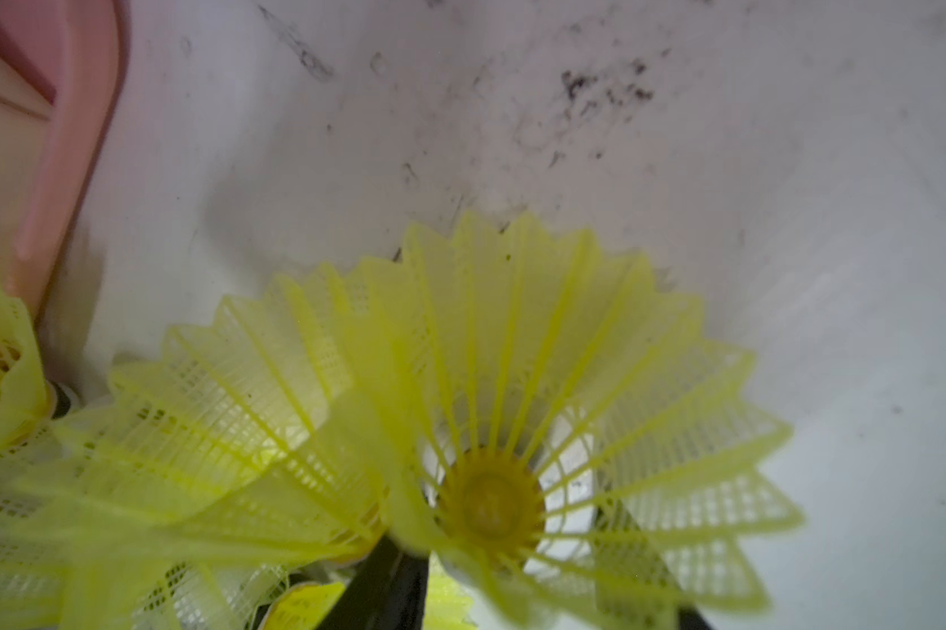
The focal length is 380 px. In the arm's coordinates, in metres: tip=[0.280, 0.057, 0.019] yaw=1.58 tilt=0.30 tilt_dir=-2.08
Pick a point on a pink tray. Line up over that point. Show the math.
Pink tray: at (64, 41)
Going straight down, the gripper lands at: (517, 476)
Error right in the picture ≈ -0.112 m
Error up in the picture ≈ 0.103 m
Picture right, in the arm's axes = (cos(yaw), sin(yaw)) = (cos(1.58), sin(1.58)) = (-0.009, 1.000)
Picture up, in the arm's axes = (-sin(yaw), cos(yaw)) = (-1.000, -0.009)
Move = error right · picture right + error up · picture up = -0.112 · (-0.009, 1.000) + 0.103 · (-1.000, -0.009) = (-0.102, -0.113) m
Target = tip + move = (0.280, 0.057) + (-0.102, -0.113) = (0.178, -0.056) m
Distance to move = √((-0.102)² + (-0.113)²) = 0.152 m
Lined up before the move (within 0.02 m)? 0.152 ≥ 0.02, so no
